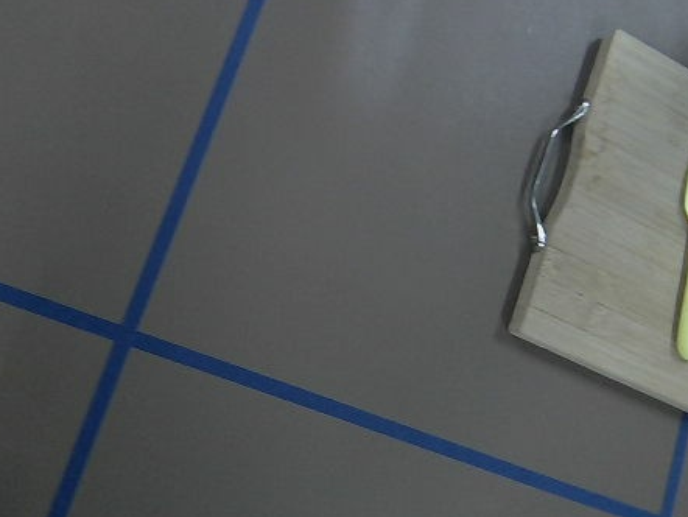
camera range to pixel <237, 243> = 17.9 in.
camera range to pixel <620, 310> = 20.3 in.
range pixel <237, 243> to pixel <455, 385> = 6.9 in.
pixel <442, 374> distance from viewpoint = 19.3 in.
depth reading for pixel <47, 211> = 16.7 in.
pixel <304, 120> camera depth = 18.6 in.
